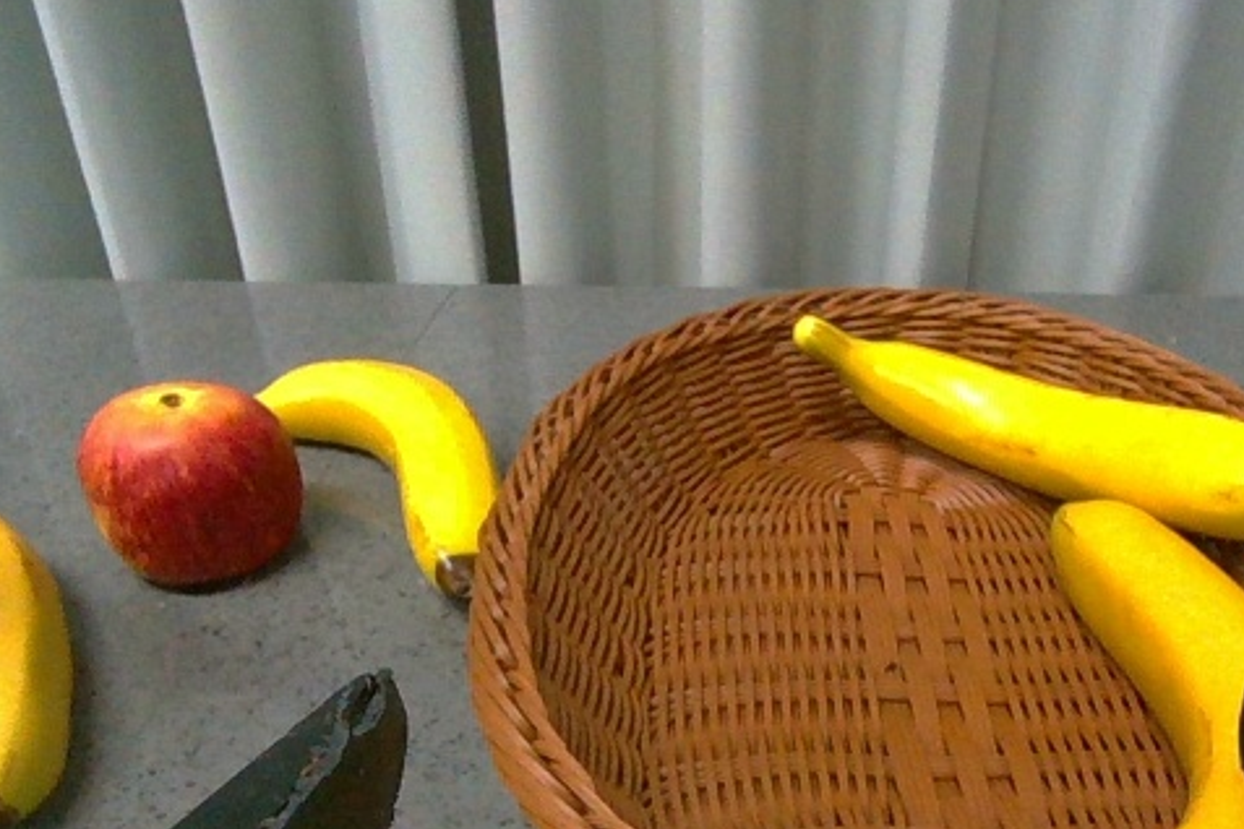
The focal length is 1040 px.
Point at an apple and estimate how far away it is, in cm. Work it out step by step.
Location: (189, 467)
Edge pixels: (167, 383), (216, 583)
Size in the image = sqrt((216 - 167)**2 + (583 - 383)**2) = 206 px
Actual size ~ 7.2 cm
Depth = focal length * actual size / size in the image = 1040 * 7.2 / 206 = 36.3 cm
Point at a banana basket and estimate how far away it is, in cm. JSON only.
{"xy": [796, 697], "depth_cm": 30.8}
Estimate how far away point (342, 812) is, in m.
0.09
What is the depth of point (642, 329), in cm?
58.3
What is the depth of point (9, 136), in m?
0.63
